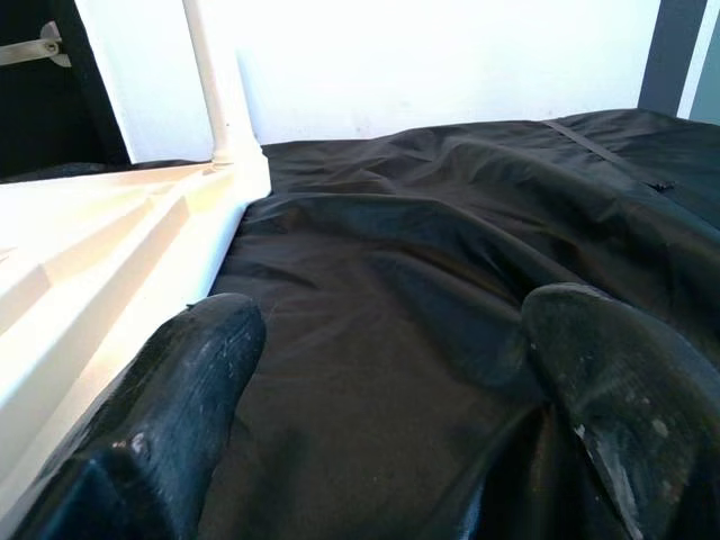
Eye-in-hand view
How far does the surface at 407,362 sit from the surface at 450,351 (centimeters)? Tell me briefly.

About 2.1 cm, straight-line.

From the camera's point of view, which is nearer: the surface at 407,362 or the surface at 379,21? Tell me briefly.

Closer: the surface at 407,362

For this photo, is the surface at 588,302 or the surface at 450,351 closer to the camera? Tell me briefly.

The surface at 588,302 is closer.

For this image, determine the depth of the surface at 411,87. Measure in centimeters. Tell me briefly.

57.1 cm, roughly.

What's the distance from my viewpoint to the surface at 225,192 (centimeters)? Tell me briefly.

About 37.9 cm.

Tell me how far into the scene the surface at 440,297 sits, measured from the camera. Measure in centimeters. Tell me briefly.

23.8 cm.

